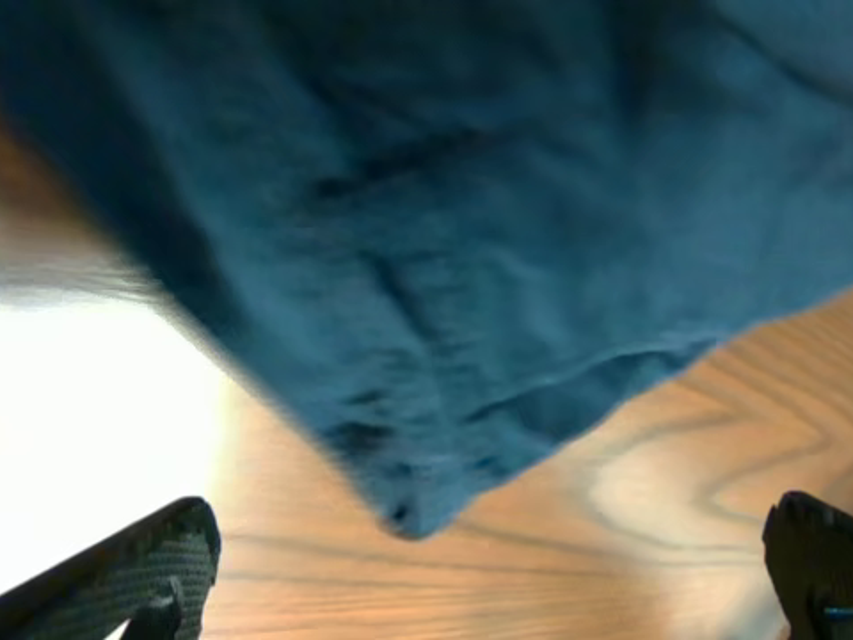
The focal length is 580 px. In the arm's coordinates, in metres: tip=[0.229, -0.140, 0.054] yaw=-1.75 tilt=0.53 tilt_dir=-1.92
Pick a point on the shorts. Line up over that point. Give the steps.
Shorts: at (455, 303)
Where the gripper would land: (358, 340)
Gap right in the image ≈ 0.028 m
Gap up in the image ≈ 0.003 m
Image right, in the arm's axes = (cos(yaw), sin(yaw)) = (cos(-1.75), sin(-1.75)) = (-0.178, -0.984)
Image up, in the arm's axes = (-sin(yaw), cos(yaw)) = (0.984, -0.178)
Move = gap right · image right + gap up · image up = 0.028 · (-0.178, -0.984) + 0.003 · (0.984, -0.178) = (-0.002, -0.028) m
Goal = tip + move = (0.229, -0.140) + (-0.002, -0.028) = (0.227, -0.168) m
Length of the move = √((-0.002)² + (-0.028)²) = 0.028 m
Lined up before the move (within 0.02 m)? 0.028 ≥ 0.02, so no
